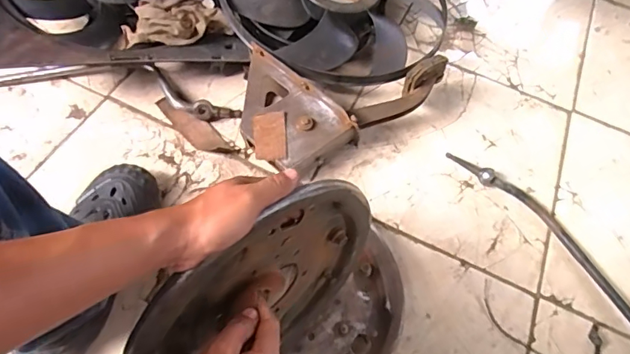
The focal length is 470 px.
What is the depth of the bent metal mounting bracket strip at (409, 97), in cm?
84.6
